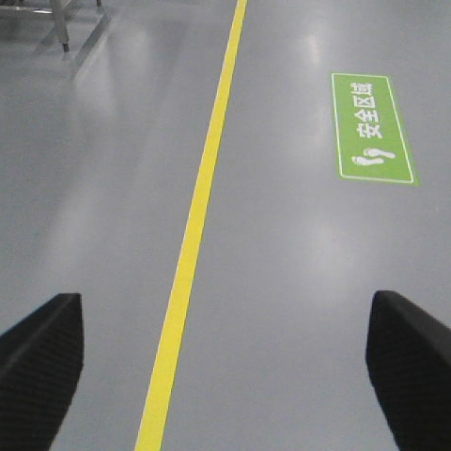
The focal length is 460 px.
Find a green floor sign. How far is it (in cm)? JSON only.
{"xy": [374, 152], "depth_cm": 182.8}
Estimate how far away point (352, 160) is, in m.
1.790
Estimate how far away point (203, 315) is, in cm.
128.6
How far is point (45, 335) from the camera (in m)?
0.097
